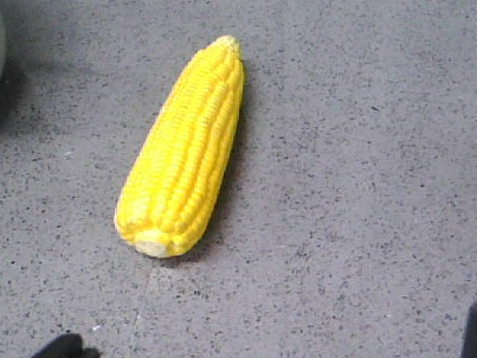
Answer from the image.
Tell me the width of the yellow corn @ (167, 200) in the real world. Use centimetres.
4.8

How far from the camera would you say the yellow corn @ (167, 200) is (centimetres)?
30.8

